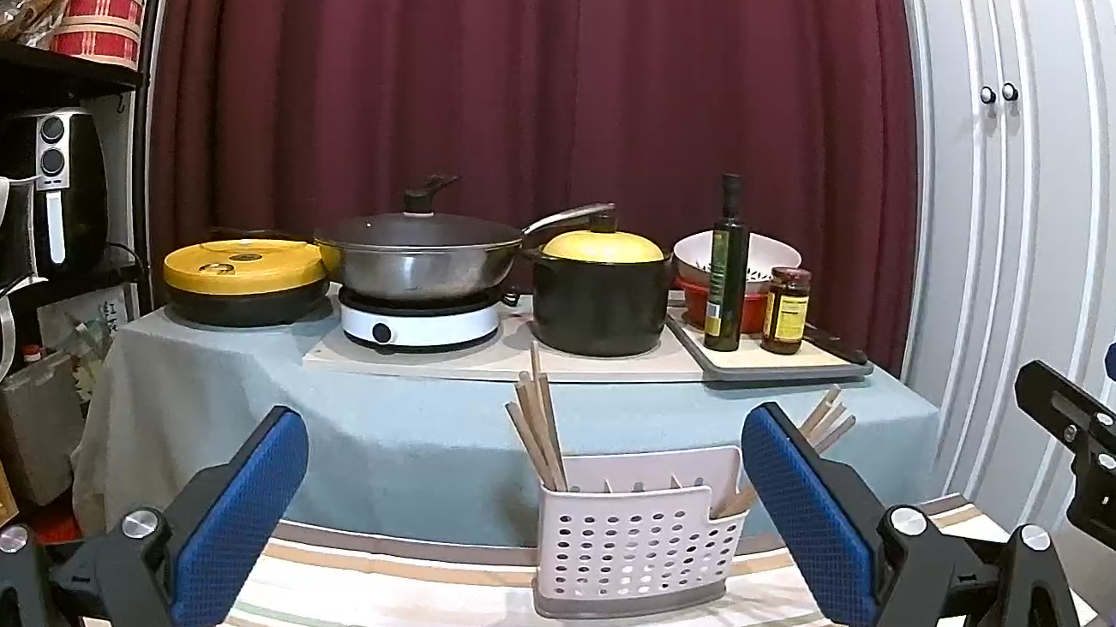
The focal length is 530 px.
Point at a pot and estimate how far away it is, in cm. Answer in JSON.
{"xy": [599, 279], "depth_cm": 76.1}
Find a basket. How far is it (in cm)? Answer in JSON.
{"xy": [633, 539], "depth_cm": 39.3}
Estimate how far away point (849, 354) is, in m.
0.722
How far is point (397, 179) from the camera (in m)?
1.155
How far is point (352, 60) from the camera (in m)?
1.066
